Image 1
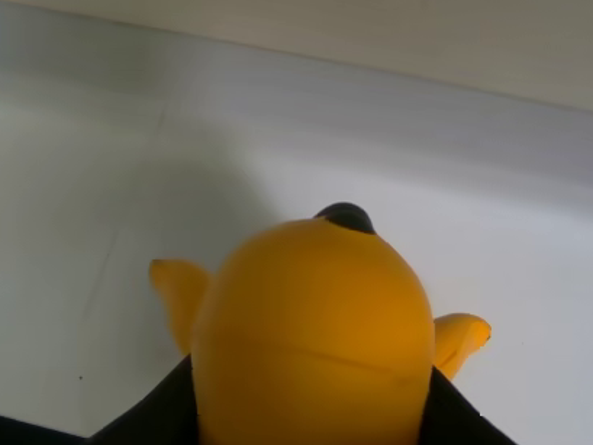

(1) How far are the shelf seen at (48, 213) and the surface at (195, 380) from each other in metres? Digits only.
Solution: 0.170
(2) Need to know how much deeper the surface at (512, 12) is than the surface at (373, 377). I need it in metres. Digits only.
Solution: 0.131
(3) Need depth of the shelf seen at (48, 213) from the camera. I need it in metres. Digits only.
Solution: 0.215
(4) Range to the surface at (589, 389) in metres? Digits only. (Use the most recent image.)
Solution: 0.193
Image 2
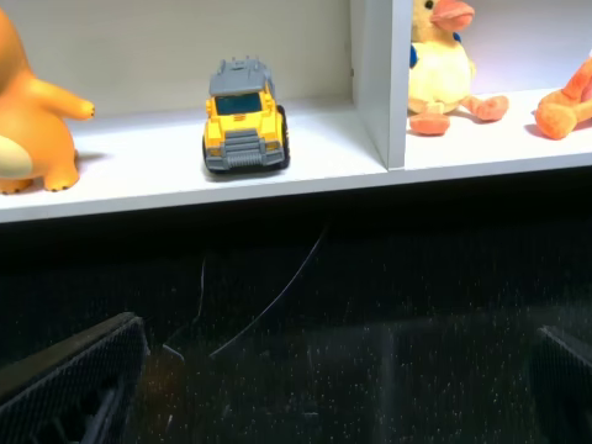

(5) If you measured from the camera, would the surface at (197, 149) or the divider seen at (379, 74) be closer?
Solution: divider seen at (379, 74)
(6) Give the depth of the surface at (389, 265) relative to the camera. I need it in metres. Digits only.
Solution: 0.347
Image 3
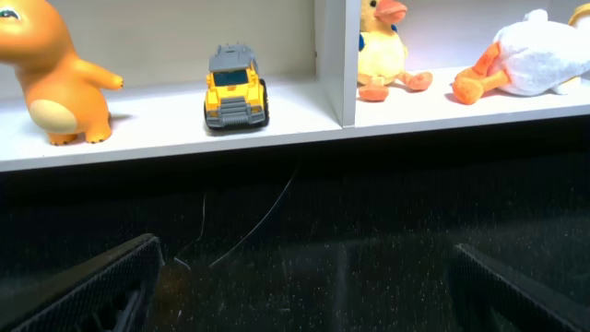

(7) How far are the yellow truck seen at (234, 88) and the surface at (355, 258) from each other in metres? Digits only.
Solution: 0.196
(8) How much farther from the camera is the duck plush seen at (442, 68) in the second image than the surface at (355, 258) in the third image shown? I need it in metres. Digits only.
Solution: 0.061
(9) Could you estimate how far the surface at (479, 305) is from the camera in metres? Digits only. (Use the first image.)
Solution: 0.206
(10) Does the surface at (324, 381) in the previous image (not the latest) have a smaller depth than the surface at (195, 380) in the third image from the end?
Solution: no
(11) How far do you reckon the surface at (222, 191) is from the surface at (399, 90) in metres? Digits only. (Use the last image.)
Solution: 0.251
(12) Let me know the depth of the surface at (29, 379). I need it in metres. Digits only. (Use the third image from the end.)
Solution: 0.185
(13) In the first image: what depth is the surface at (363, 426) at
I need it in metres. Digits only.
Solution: 0.073
